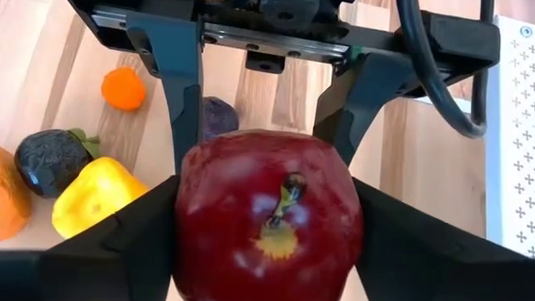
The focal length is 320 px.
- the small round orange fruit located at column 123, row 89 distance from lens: 29.8 centimetres
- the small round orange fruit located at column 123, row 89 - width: 3.8 centimetres
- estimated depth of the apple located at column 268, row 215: 7.4 centimetres
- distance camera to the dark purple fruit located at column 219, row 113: 29.6 centimetres
